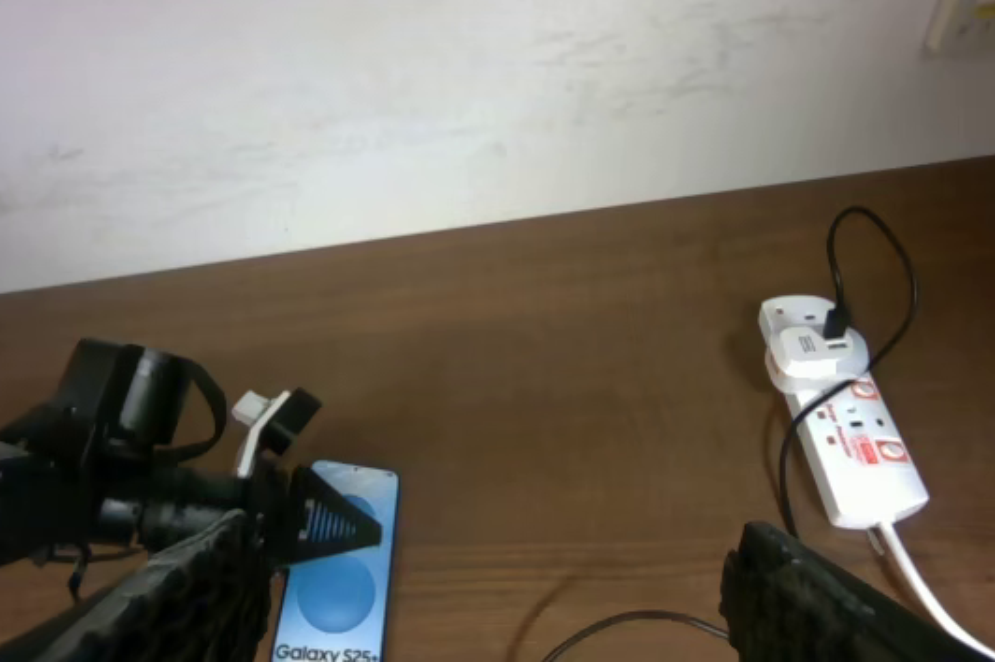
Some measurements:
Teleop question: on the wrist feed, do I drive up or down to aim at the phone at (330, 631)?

down

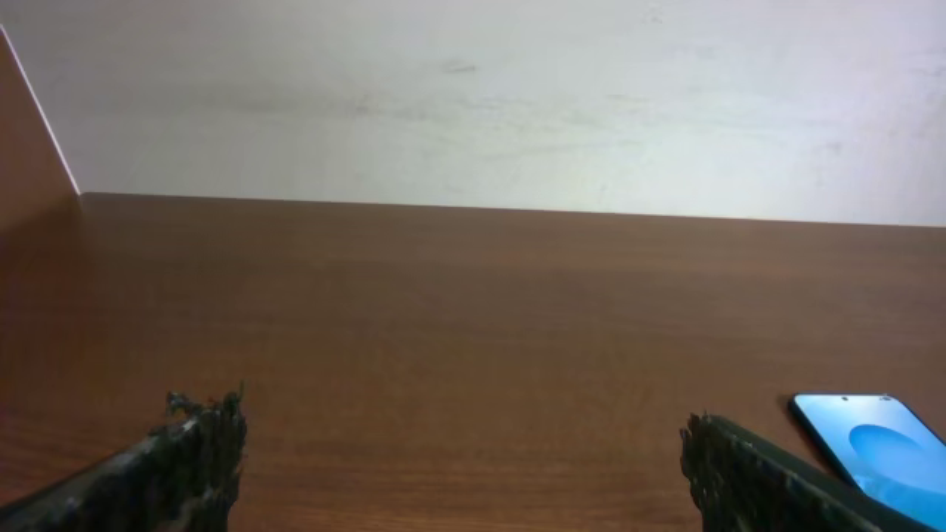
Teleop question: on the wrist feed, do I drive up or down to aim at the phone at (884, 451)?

down

